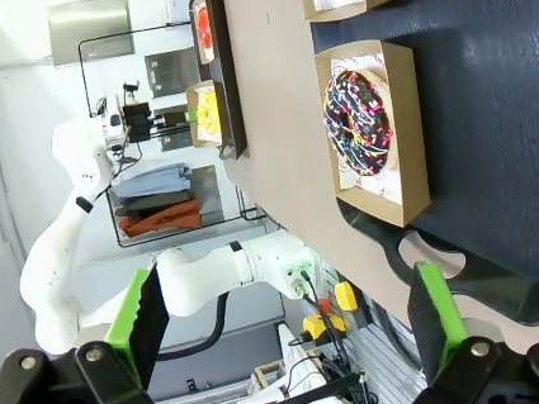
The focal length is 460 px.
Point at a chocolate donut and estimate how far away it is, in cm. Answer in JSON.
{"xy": [358, 126], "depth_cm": 37.8}
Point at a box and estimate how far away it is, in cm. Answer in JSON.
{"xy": [400, 71], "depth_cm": 33.3}
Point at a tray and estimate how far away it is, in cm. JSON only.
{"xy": [471, 8], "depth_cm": 26.7}
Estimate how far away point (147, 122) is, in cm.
102.8
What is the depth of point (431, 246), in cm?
36.1
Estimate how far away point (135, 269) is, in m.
4.39
